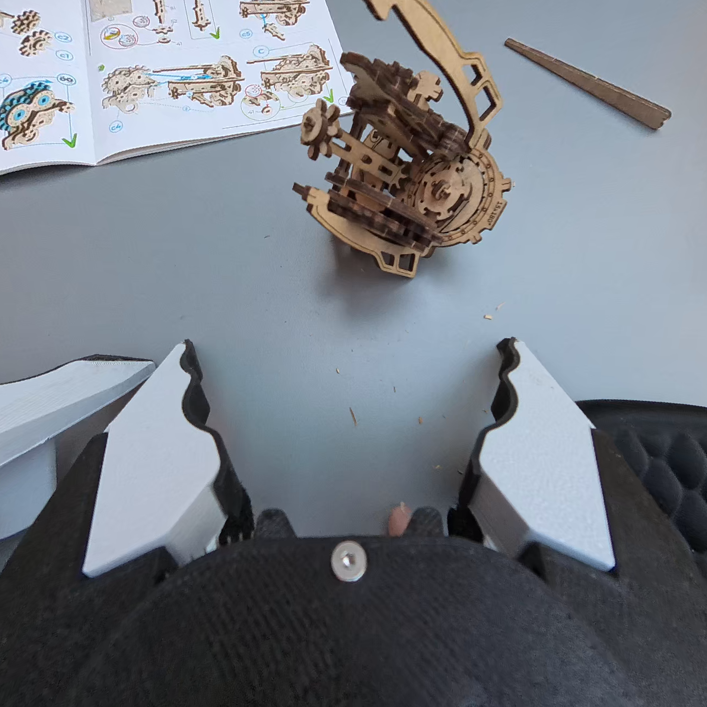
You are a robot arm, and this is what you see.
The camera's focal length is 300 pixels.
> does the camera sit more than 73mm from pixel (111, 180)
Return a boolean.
True
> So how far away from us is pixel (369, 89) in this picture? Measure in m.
0.104m.
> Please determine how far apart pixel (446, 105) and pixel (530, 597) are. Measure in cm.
22.8cm.
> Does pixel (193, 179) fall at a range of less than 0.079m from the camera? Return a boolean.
False
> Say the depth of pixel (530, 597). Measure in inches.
1.8in.
